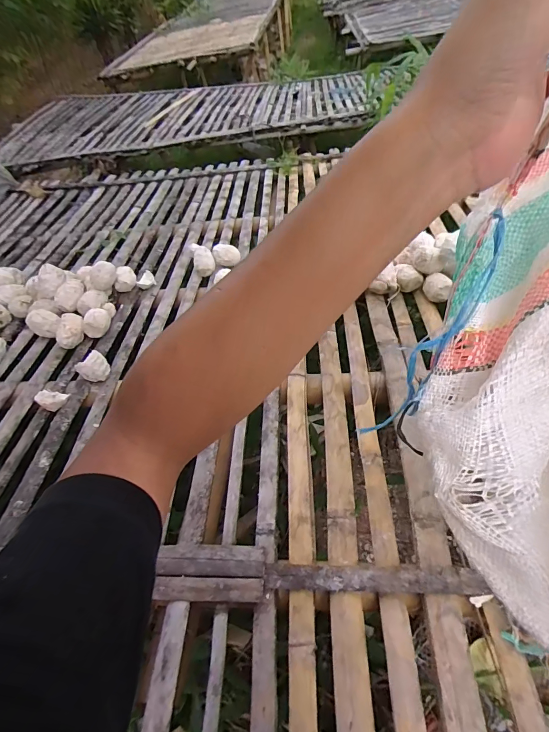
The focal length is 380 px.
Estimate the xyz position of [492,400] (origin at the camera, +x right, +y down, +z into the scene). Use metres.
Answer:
(0.149, 0.024, 0.257)

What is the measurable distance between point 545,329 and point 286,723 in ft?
1.762

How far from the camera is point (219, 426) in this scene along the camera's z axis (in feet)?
0.811

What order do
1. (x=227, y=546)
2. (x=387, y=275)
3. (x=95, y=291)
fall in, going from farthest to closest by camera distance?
(x=95, y=291)
(x=387, y=275)
(x=227, y=546)

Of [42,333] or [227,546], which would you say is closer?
[227,546]

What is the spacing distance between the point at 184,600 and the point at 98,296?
825 mm

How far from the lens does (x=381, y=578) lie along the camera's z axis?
53.5cm

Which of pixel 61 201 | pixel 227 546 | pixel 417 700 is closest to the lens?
pixel 417 700

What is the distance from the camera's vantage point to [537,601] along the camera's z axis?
0.842ft

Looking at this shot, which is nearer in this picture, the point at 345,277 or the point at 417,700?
the point at 345,277

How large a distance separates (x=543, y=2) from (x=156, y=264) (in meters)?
1.201

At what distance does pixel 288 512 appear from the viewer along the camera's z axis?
62.5 cm

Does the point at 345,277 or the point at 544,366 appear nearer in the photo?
the point at 345,277

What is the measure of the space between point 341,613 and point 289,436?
0.286 m

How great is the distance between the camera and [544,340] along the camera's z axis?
26.8 centimetres

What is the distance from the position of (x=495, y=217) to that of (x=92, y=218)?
5.264 feet

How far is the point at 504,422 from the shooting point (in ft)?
0.850

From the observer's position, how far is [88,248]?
1329 millimetres

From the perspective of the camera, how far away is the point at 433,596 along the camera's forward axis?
0.519 metres

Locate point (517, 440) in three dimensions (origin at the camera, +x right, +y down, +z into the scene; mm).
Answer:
(166, 51, 255)

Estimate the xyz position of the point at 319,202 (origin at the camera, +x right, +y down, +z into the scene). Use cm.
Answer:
(2.4, -8.8, 20.1)

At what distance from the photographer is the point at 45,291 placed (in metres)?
1.010

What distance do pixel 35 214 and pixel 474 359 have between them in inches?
71.94
